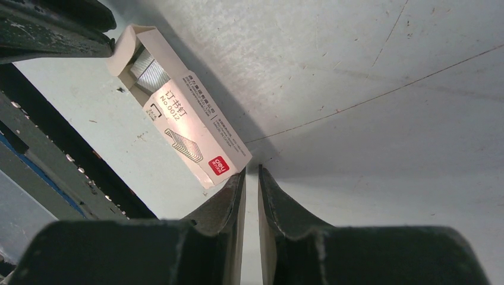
please estimate depth for the white box at (x=182, y=111)
[centimeters] Format: JSON
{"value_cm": 11.8}

gripper aperture needed for the white box at (x=182, y=111)? [centimeters] Format: JSON
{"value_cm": 3.0}

Need the white box at (x=182, y=111)'s length. [centimeters] Format: JSON
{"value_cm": 8.0}

